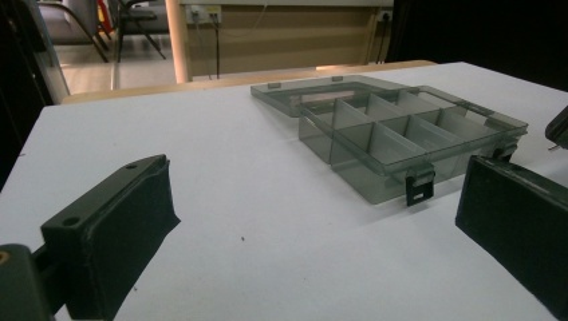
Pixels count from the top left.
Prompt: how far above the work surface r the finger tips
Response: 10.0 cm.

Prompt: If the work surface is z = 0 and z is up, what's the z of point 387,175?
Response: 3.6 cm.

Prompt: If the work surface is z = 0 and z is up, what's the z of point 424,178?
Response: 2.9 cm.

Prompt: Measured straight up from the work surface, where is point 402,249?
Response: 0.0 cm.

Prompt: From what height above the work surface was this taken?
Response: 16.3 cm.

